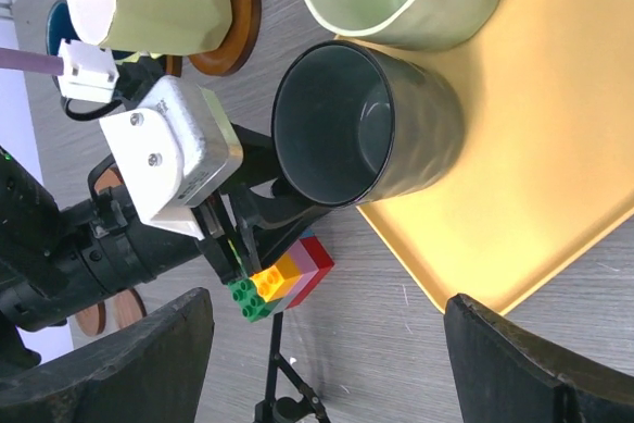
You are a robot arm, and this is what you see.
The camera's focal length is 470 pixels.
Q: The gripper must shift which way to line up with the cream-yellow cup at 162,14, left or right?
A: left
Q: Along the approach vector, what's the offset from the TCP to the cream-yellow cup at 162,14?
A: roughly 0.279 m
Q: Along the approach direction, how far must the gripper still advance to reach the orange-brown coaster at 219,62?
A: roughly 0.321 m
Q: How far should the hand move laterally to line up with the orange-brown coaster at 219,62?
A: 0.104 m to the left
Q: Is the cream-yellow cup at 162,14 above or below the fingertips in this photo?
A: above
